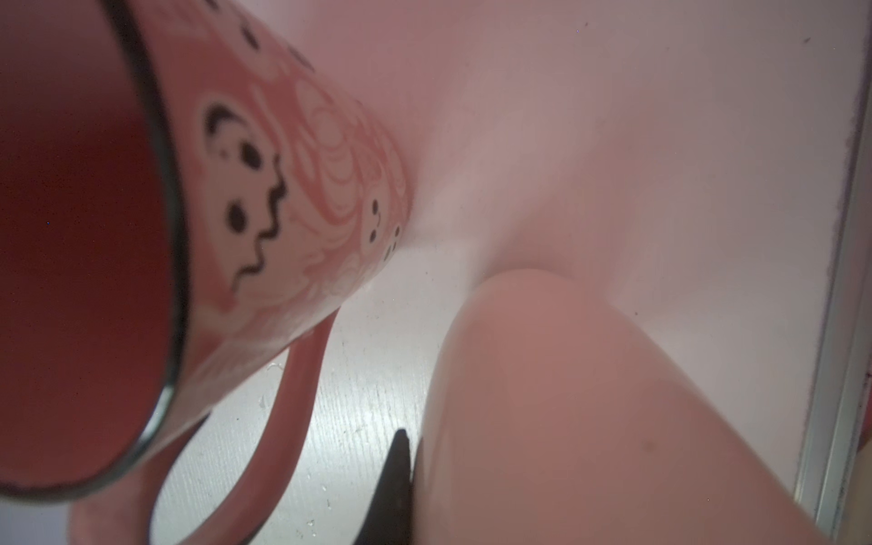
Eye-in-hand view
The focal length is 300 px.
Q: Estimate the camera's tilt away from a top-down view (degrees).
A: ~15 deg
